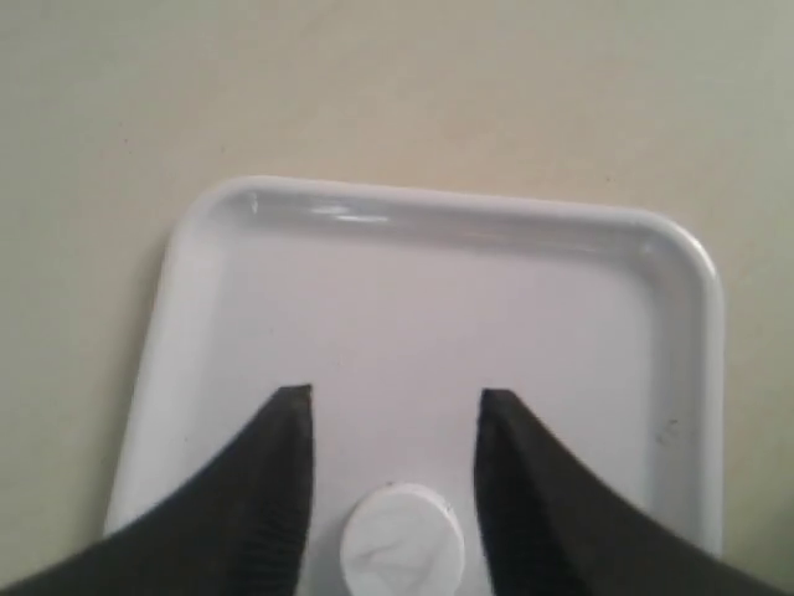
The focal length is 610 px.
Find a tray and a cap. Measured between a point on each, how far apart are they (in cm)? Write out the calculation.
Tray: at (496, 248), depth ~ 22.9 cm
Cap: at (400, 544), depth ~ 20.2 cm
Offset in the image plane ~ 10.5 cm
Depth offset = 22.9 - 20.2 = 2.7 cm
Distance = sqrt(offset in the image plane**2 + depth offset**2) = sqrt(10.5**2 + 2.7**2) = 10.8 cm
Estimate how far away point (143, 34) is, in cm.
26.4
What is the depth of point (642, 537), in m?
0.07
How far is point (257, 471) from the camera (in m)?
0.08
